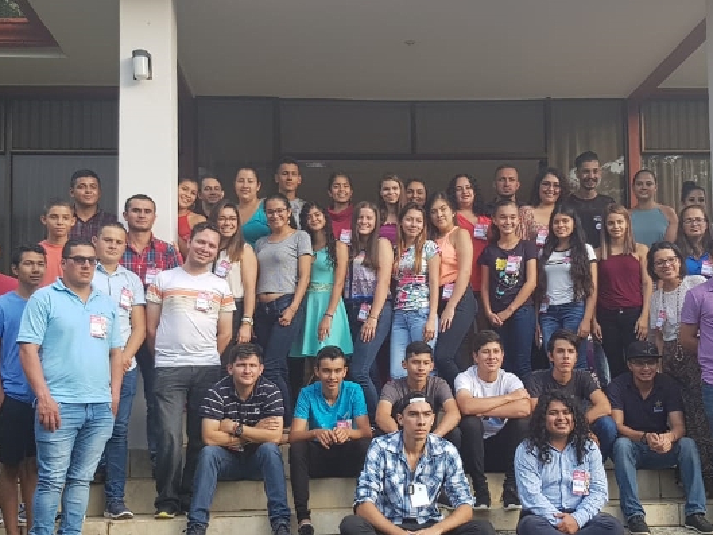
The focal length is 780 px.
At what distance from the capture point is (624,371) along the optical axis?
5.35 metres

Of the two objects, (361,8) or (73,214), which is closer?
(73,214)

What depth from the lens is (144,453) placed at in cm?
522

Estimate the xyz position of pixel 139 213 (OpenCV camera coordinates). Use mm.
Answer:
(-1374, -336, 5189)

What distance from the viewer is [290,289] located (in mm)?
5326

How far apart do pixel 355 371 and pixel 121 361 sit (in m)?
1.49

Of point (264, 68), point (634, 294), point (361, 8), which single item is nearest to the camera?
point (634, 294)

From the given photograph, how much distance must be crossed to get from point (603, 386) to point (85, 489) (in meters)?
3.34

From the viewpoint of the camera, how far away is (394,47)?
7.53m

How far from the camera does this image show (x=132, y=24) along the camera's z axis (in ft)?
19.5

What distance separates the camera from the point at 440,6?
665cm

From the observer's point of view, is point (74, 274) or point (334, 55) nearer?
point (74, 274)

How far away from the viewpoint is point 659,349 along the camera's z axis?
5.16 m

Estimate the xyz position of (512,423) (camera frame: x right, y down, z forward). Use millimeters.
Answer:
(971, 971, 4766)

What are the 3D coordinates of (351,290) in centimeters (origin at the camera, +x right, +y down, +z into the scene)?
(-3, 16, 549)

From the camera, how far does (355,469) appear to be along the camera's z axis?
482 cm

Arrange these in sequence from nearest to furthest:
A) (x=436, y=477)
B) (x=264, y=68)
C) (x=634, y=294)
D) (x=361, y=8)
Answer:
(x=436, y=477) < (x=634, y=294) < (x=361, y=8) < (x=264, y=68)

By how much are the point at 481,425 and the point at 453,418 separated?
0.20m

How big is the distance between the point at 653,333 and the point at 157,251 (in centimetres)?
336

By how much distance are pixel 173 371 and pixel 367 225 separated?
1.63m

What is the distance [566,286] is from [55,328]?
3172 mm

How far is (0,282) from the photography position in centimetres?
489

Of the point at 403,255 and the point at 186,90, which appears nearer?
the point at 403,255
